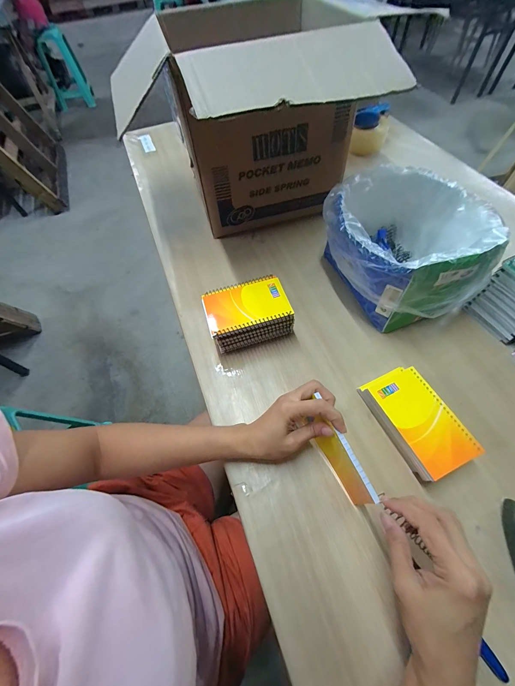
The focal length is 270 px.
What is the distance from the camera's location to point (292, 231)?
634 mm

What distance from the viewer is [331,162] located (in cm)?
55.2

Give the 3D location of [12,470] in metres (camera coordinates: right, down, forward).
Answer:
(-0.208, 0.109, 0.228)

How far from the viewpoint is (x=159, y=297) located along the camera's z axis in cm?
175.0

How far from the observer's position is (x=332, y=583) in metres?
0.307

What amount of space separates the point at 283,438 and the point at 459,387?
31.2cm

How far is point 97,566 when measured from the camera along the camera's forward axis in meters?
0.196

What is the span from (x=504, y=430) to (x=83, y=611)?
1.696 feet

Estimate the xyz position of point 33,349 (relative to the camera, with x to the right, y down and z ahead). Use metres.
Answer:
(-1.390, 0.041, 1.664)

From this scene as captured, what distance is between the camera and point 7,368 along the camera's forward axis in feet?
5.071

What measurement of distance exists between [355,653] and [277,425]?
0.788 feet

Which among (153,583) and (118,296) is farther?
(118,296)

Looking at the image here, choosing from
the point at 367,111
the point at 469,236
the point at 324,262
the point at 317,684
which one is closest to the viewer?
the point at 317,684

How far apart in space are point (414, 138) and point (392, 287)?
83.6 centimetres

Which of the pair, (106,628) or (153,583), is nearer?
(106,628)

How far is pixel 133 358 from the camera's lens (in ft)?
5.138

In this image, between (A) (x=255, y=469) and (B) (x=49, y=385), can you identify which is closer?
(A) (x=255, y=469)

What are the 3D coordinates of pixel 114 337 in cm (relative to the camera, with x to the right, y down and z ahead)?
(-90.0, -3.4, 169.2)

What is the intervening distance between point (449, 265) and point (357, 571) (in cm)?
40.0

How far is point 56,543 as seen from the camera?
0.187m

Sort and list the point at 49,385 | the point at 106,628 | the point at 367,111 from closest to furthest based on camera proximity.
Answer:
the point at 106,628 → the point at 367,111 → the point at 49,385

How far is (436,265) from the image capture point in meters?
0.362

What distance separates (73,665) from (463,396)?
0.512 meters
